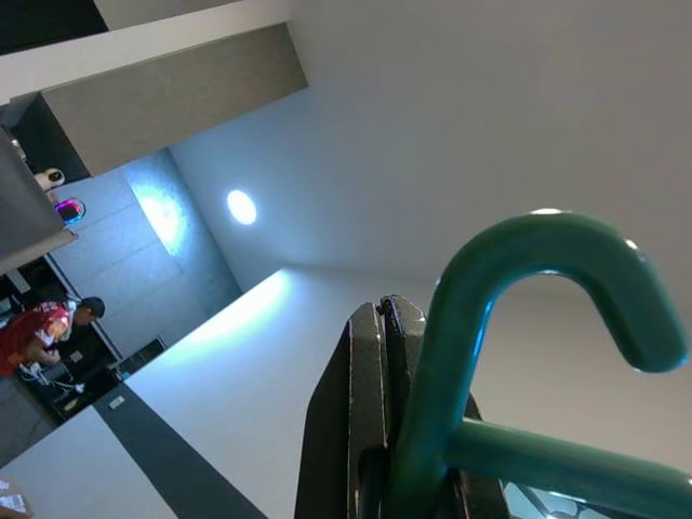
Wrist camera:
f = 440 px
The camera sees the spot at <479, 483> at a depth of 62mm.
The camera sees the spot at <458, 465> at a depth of 63mm.
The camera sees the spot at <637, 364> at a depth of 66mm.
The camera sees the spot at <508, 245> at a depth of 63mm.
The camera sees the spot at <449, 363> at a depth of 64mm.
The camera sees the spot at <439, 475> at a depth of 64mm.
